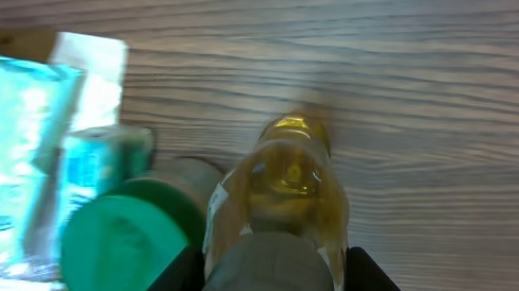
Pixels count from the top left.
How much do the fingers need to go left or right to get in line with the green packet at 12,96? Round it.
My estimate is 16 cm to the left.
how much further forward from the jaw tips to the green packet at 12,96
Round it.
12 cm.
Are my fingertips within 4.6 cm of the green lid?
no
